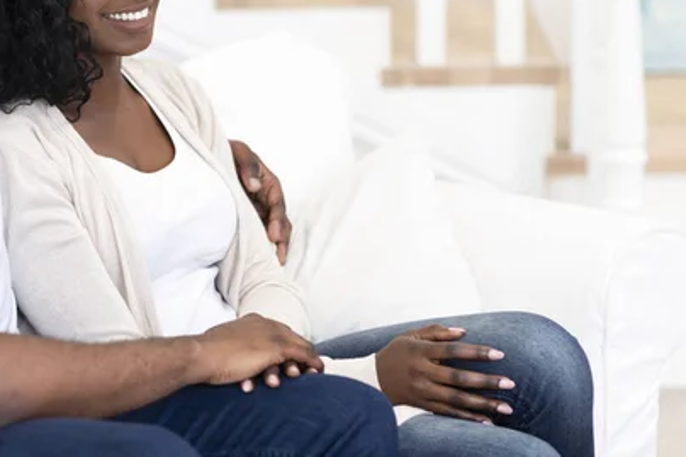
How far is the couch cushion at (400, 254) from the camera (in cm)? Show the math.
Endpoints: (383, 145), (431, 318)
Real size ≈ 24.0 cm
Size in the image = √((431 − 383)² + (318 − 145)²) = 180 px
Focal length ≈ 3050 px
Distance from the camera = focal length × real size ÷ size in the image = 3050 × 24.0 ÷ 180 = 406.7 cm
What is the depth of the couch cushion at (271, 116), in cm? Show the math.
Endpoints: (201, 53), (308, 215)
Real size ≈ 28.3 cm
Size in the image = √((308 − 201)² + (215 − 53)²) = 194 px
Distance from the camera = focal length × real size ÷ size in the image = 3050 × 28.3 ÷ 194 = 444.9 cm
